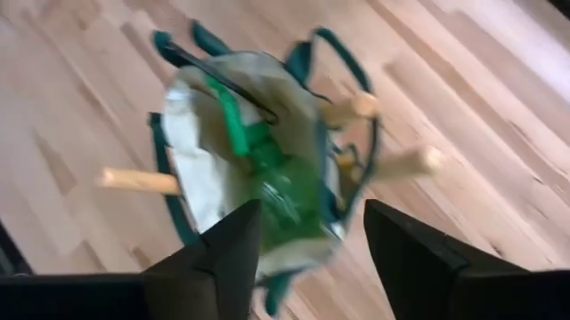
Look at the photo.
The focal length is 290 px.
Question: Slicing the image top to bottom at a point between the wooden handle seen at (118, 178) and the green spray bottle seen at (283, 173), would the wooden handle be in the left or right half?
Answer: left

Question: Suppose the picture is spun 180°: on which side of the green spray bottle seen at (283, 173) does the wooden handle land, left or right?
Answer: right

